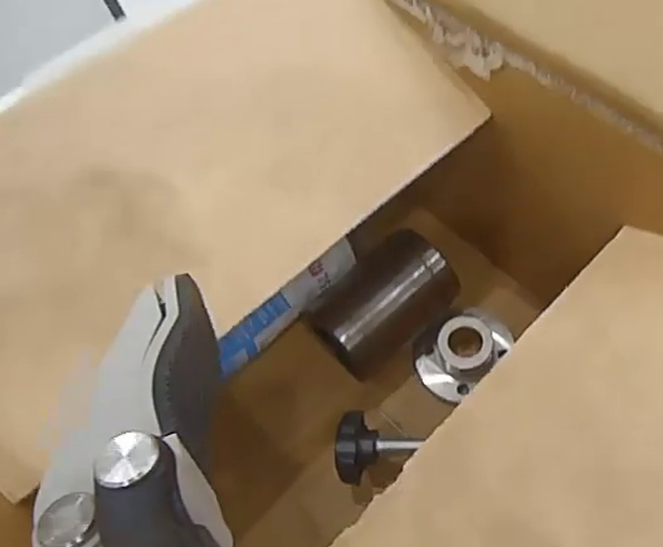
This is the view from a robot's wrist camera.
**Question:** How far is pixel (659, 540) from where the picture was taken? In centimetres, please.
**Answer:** 17.6 centimetres

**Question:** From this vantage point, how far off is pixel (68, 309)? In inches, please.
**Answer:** 9.6 inches

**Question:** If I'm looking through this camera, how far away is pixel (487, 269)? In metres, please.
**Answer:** 0.364 metres

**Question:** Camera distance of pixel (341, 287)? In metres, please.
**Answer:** 0.330 metres

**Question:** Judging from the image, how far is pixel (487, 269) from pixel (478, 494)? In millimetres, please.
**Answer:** 183 millimetres

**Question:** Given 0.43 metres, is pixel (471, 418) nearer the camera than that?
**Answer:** yep

